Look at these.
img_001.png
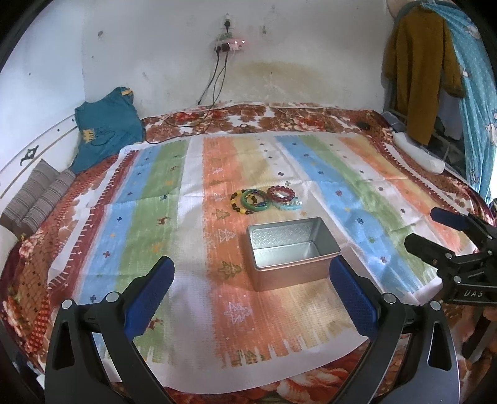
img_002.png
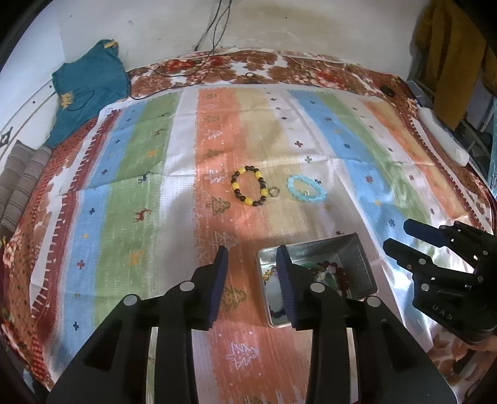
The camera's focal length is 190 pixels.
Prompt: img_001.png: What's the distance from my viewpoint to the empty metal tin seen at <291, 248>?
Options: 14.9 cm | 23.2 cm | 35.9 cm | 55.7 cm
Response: 35.9 cm

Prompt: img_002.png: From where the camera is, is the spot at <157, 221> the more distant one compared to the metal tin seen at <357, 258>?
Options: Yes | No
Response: Yes

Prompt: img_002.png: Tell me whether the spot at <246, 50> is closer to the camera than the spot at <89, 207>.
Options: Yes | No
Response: No

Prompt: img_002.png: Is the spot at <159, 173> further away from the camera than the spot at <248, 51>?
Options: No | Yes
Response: No

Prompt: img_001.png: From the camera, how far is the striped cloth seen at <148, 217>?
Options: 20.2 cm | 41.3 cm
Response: 41.3 cm

